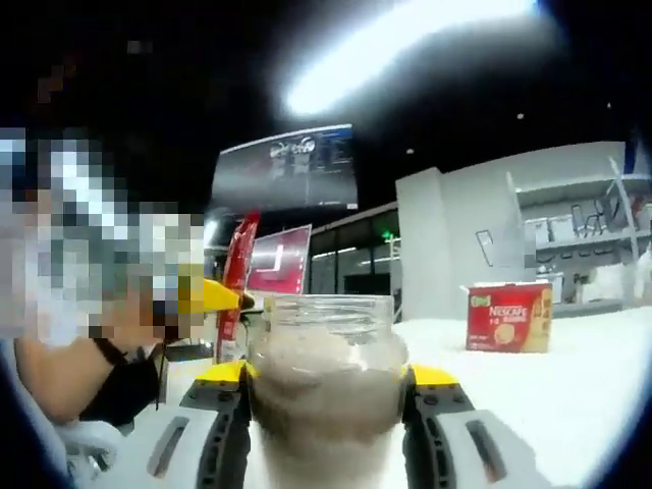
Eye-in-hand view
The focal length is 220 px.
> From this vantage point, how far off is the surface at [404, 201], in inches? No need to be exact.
111
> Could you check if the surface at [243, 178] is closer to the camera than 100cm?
yes
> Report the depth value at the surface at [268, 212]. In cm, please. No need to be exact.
72
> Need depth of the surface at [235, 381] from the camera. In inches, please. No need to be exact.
3
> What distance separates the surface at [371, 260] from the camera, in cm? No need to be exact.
397
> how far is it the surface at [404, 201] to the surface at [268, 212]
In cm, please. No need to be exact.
256
